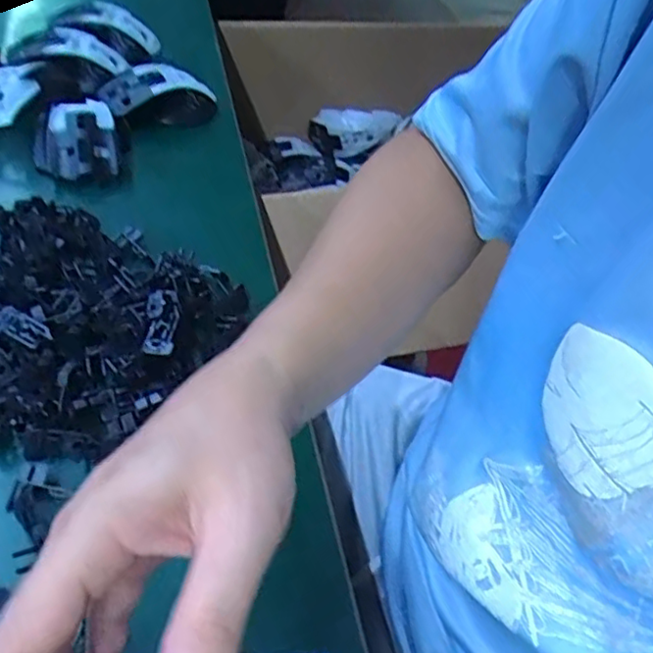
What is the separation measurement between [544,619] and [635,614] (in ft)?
0.140

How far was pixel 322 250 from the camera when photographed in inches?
13.94

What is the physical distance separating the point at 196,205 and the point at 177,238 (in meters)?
0.039

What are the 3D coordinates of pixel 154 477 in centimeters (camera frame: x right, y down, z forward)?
(-5.9, 5.2, 22.3)

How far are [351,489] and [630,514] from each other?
250 millimetres

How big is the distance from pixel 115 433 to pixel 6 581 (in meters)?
0.096

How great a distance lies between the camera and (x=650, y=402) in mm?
265

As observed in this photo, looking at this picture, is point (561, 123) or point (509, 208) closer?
point (561, 123)

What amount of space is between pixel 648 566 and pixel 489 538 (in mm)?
90

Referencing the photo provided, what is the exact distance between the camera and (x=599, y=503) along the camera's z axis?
28.7 cm

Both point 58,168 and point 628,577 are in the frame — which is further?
point 58,168

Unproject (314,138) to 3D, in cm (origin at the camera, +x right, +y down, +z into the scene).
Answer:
(-1.9, -28.4, 97.8)

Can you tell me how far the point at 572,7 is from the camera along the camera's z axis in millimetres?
280

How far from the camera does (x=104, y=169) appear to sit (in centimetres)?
57.3

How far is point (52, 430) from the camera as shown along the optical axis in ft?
1.265

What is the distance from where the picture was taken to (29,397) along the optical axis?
1.254 feet

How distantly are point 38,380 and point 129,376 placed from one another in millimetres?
53

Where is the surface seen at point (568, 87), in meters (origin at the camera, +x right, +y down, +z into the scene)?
(0.107, -0.106, 0.287)

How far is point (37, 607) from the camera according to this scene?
0.201 m

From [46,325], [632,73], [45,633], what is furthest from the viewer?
[46,325]

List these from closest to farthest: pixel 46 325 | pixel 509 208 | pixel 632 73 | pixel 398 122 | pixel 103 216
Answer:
pixel 632 73 < pixel 509 208 < pixel 46 325 < pixel 103 216 < pixel 398 122

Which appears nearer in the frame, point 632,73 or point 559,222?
point 632,73

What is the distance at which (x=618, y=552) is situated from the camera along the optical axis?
0.933ft
